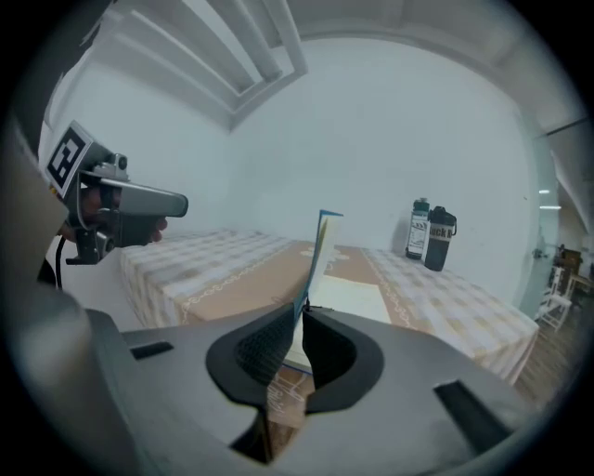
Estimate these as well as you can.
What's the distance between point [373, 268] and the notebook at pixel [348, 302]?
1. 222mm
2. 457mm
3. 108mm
1
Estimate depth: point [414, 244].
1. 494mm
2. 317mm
1
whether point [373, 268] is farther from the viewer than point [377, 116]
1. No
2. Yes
1
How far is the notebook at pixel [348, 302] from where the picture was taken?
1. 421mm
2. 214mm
2
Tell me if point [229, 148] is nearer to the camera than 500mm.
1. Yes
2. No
2
